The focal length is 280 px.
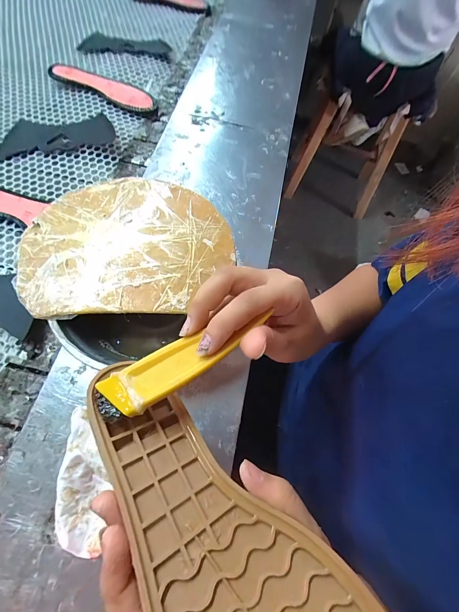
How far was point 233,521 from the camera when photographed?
15.2cm

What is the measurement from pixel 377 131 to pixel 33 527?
216.2 centimetres

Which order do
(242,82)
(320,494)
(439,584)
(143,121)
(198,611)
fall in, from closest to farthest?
(198,611)
(439,584)
(320,494)
(143,121)
(242,82)

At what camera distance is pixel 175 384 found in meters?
0.17

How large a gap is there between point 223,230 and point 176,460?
26.4cm

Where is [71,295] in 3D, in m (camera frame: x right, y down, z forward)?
(-0.171, -0.012, 0.303)

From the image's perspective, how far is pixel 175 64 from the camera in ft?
2.08

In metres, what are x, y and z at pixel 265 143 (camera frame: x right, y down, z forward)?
(0.067, -0.307, 0.528)

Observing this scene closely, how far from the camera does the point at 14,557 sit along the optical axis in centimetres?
26.4

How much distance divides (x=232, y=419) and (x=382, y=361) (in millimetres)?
176

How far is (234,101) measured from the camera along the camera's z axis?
1.866 feet

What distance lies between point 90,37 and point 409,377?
88.7 centimetres

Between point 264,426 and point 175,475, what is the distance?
288 millimetres

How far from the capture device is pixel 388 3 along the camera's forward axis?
866mm

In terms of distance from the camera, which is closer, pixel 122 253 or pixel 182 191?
pixel 122 253

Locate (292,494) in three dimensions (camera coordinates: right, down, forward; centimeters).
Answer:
(3.6, 10.8, 16.0)

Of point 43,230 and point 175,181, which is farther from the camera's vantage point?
point 175,181

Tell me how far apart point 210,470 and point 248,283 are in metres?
0.12

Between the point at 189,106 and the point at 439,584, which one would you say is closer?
the point at 439,584

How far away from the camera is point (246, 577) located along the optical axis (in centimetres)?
13.6

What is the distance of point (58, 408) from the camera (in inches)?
12.59

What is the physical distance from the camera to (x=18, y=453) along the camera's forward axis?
0.30m

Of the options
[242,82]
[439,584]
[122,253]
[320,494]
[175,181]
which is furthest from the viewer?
[242,82]
